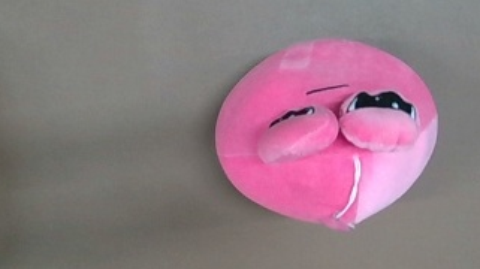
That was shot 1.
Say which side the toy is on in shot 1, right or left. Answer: right
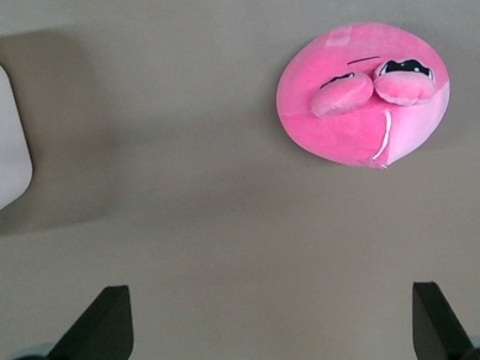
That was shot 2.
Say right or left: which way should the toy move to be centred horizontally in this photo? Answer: left
